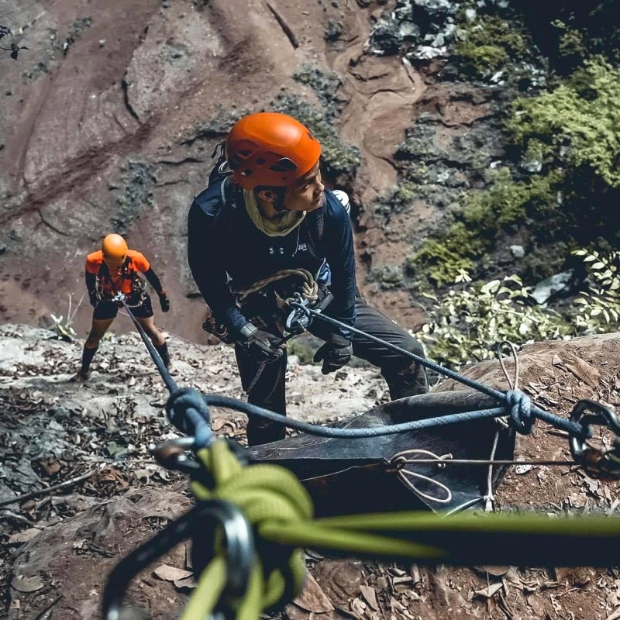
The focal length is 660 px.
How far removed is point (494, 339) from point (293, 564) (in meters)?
5.38

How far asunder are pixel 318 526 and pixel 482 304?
5737 millimetres

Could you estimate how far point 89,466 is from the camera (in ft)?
16.4

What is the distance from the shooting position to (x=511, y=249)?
931cm

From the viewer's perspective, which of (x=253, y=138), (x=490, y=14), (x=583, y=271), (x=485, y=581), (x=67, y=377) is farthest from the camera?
(x=490, y=14)

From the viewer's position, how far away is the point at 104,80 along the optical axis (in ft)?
34.4

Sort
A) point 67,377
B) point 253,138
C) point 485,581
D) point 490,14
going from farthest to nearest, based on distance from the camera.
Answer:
point 490,14
point 67,377
point 253,138
point 485,581

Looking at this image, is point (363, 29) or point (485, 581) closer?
point (485, 581)

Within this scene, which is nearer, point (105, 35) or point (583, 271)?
point (583, 271)

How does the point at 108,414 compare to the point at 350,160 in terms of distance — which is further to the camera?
the point at 350,160

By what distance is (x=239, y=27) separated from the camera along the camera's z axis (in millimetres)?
10469

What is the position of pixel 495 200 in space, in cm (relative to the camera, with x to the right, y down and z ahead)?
(265, -157, 947)

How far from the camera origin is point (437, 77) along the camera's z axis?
10.5 m

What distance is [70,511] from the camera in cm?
439

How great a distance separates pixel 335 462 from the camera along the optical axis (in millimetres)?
2756

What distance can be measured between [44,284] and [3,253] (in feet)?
2.68

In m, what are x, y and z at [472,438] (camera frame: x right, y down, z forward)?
(0.68, 0.54, 2.77)

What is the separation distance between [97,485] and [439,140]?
24.3ft

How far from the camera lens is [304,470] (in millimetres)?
2852

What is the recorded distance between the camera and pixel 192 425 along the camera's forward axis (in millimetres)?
1594

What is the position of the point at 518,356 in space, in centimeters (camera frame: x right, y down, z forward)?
(127, 28, 405)

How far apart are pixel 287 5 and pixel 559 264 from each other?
19.6 feet

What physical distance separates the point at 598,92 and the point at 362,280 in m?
4.20
